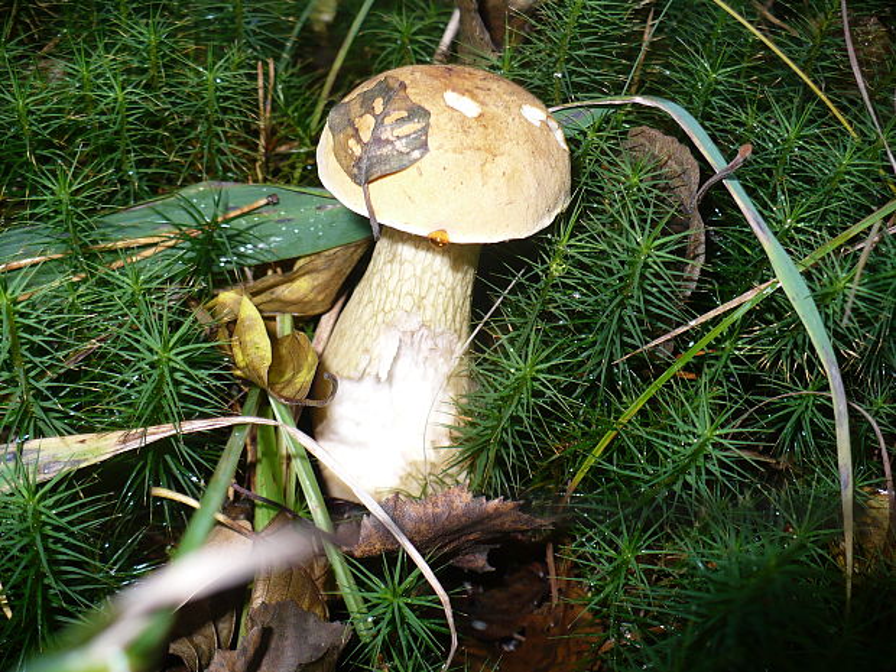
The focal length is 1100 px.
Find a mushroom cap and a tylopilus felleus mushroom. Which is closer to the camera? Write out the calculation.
Mushroom cap: pixel (463, 161), depth ≈ 29.6 cm
Tylopilus felleus mushroom: pixel (422, 252), depth ≈ 33.4 cm
Depths: 29.6 < 33.4
Closer to the camera: mushroom cap
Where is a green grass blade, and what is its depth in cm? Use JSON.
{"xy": [788, 286], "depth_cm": 30.3}
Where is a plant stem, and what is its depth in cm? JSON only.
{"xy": [320, 505], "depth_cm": 32.5}
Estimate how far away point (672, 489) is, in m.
0.316
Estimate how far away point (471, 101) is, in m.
0.303
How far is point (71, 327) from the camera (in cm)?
32.2
